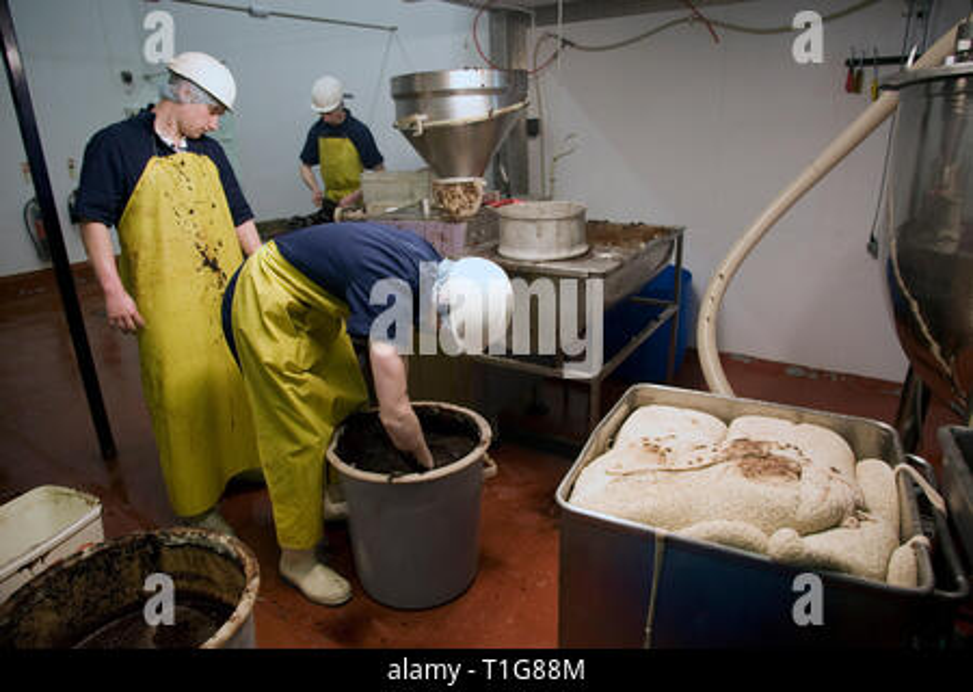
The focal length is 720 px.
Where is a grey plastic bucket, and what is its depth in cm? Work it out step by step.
Pixel: (416, 524)
Edge pixels: (390, 606), (452, 405)
Span in pixels = sqrt((452 - 390)**2 + (606 - 405)**2) = 210 px
Real span ~ 68.0 cm
Distance = focal length * real span / span in pixels = 720 * 68.0 / 210 = 233.1 cm
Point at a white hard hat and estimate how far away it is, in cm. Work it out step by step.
Pixel: (474, 301)
Edge pixels: (465, 258), (483, 351)
Span in pixels = sqrt((483 - 465)**2 + (351 - 258)**2) = 95 px
Real span ~ 27.0 cm
Distance = focal length * real span / span in pixels = 720 * 27.0 / 95 = 204.6 cm
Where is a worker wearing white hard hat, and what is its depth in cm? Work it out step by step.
Pixel: (176, 273)
Edge pixels: (171, 61), (202, 524)
Span in pixels = sqrt((202 - 171)**2 + (524 - 61)**2) = 464 px
Real span ~ 166.1 cm
Distance = focal length * real span / span in pixels = 720 * 166.1 / 464 = 257.7 cm
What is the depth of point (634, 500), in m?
1.635
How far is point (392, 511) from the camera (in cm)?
224.4
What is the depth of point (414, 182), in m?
3.599
